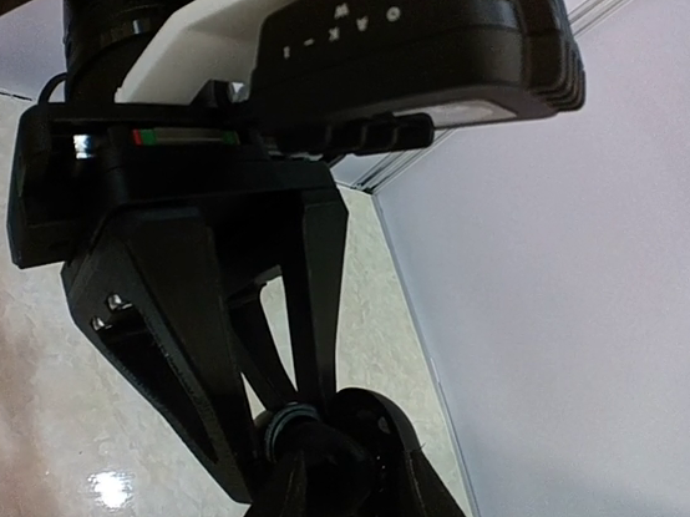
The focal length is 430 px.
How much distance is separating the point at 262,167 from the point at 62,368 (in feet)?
1.09

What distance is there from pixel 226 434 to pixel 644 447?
1.968 ft

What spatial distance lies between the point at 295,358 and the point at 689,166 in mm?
603

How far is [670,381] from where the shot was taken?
0.43 meters

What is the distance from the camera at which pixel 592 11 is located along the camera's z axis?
1.734 ft

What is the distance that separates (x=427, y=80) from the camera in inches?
2.01

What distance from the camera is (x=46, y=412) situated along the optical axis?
0.932 feet

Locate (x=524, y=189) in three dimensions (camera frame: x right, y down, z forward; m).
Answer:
(0.284, -0.107, 0.625)

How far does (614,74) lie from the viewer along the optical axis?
52.1cm

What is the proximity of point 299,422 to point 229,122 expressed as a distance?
0.08 meters

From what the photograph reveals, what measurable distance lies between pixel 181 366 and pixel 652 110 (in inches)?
26.21

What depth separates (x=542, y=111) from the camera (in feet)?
0.21

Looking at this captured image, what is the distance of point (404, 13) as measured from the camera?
0.163 ft

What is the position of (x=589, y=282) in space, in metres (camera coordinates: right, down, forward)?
(0.349, 0.035, 0.538)

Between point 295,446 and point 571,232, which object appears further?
point 571,232

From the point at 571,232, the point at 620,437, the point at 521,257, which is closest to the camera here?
the point at 620,437

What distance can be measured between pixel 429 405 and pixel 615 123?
1.704 feet

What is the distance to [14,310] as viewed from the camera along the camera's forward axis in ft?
0.99

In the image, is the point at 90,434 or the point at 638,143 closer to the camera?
the point at 90,434

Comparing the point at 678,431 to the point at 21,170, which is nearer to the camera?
the point at 21,170

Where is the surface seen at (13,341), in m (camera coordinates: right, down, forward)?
(-0.291, 0.074, 0.289)

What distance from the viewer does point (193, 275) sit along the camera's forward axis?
3.42 inches

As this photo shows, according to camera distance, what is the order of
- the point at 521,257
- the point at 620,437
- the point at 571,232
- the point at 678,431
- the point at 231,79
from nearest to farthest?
the point at 231,79 → the point at 678,431 → the point at 620,437 → the point at 571,232 → the point at 521,257
